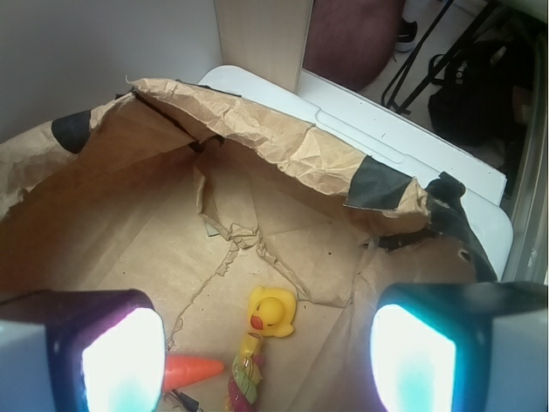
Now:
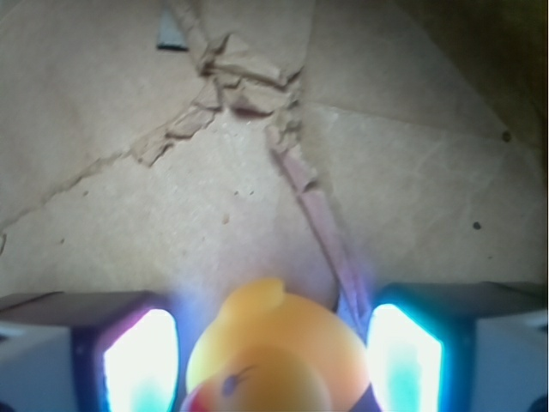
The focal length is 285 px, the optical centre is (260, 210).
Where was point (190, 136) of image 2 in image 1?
[232, 261]
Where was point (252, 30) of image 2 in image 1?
[237, 219]
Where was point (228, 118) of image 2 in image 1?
[242, 251]
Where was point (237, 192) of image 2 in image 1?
[254, 273]
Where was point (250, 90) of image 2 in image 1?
[246, 240]
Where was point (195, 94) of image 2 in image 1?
[228, 248]
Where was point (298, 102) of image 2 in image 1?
[261, 238]
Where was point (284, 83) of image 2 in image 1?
[255, 234]
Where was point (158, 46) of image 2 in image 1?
[209, 236]
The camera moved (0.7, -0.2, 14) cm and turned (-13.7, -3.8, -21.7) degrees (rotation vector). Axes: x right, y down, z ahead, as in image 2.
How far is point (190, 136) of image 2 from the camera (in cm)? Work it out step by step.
In image 1: (232, 261)
Lens distortion: small
Without the rotation = (232, 261) rotated by (13.7, 3.8, 21.7) degrees = (247, 184)
Shift in x = 247 - 190 = 57 px
Pixels from centre = 247 - 260 = -13 px
Depth = (focal length * move right - pixels from centre * move ahead) / shift = (285 * 0.7 - (-13) * 14) / 57 = (199.5 - (-182)) / 57 = 381.5 / 57 = 6.7 cm
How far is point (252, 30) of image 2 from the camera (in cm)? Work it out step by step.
In image 1: (237, 219)
Lens distortion: too large to triangulate
Estimated depth: about 7.0 cm
